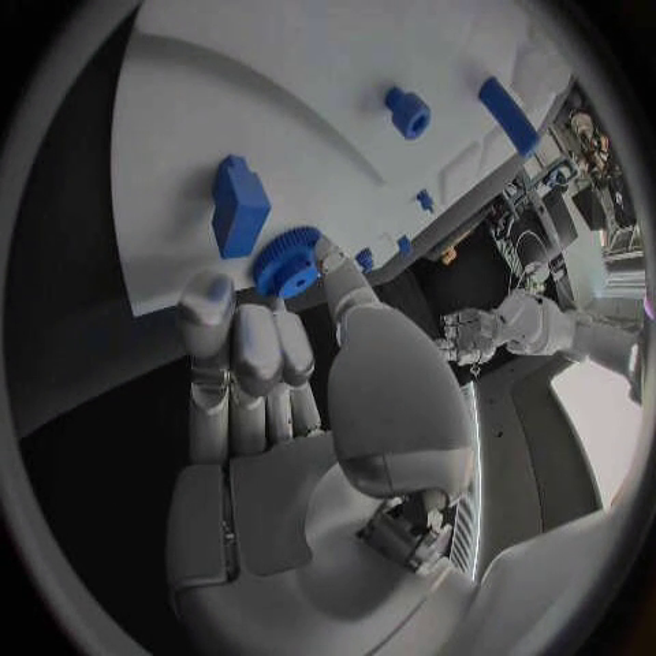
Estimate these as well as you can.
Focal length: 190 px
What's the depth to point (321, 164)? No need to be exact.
8 centimetres
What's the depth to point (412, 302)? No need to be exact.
208 centimetres
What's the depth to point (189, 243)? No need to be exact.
8 centimetres
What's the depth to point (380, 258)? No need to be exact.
31 centimetres
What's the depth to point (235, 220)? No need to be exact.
5 centimetres
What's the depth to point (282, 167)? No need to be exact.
7 centimetres
